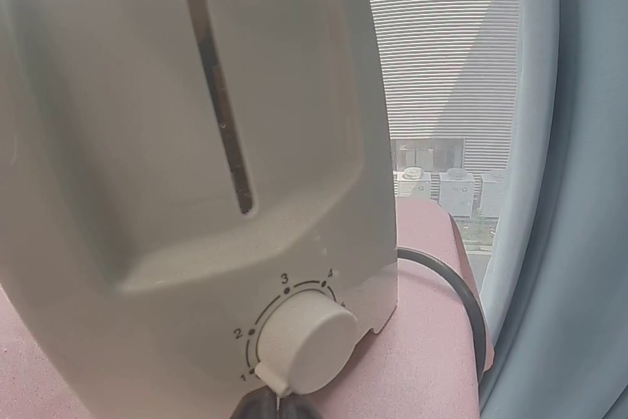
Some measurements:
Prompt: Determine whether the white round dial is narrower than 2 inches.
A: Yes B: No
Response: A

